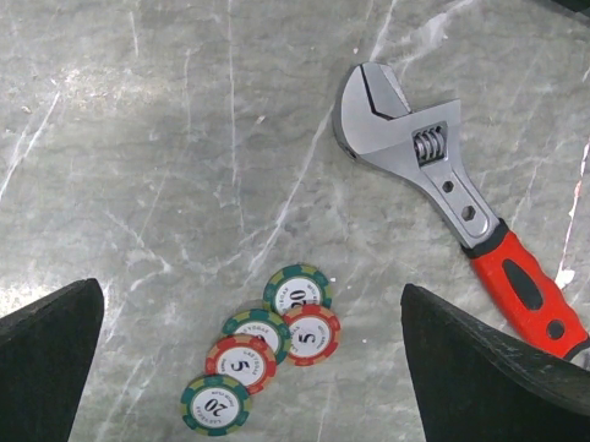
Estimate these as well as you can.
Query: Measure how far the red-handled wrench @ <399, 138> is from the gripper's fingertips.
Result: around 16.3cm
